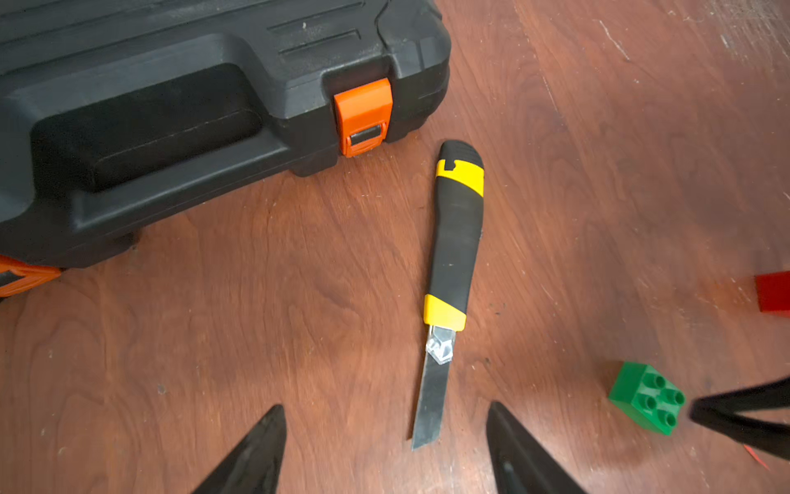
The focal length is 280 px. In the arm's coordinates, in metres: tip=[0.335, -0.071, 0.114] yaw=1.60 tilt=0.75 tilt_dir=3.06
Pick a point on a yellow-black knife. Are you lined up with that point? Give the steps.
Yellow-black knife: pixel (457, 239)
Going straight down, the gripper lands at: (374, 374)
Error right in the picture ≈ 0.060 m
Error up in the picture ≈ 0.087 m
Picture right, in the arm's axes = (cos(yaw), sin(yaw)) = (cos(1.60), sin(1.60)) = (-0.029, 1.000)
Picture up, in the arm's axes = (-sin(yaw), cos(yaw)) = (-1.000, -0.029)
Move = error right · picture right + error up · picture up = 0.060 · (-0.029, 1.000) + 0.087 · (-1.000, -0.029) = (-0.089, 0.057) m
Goal = tip + move = (0.335, -0.071) + (-0.089, 0.057) = (0.246, -0.014) m
Length of the move = √((-0.089)² + 0.057²) = 0.106 m
Lined up (within 0.02 m)? 0.106 ≥ 0.02, so no
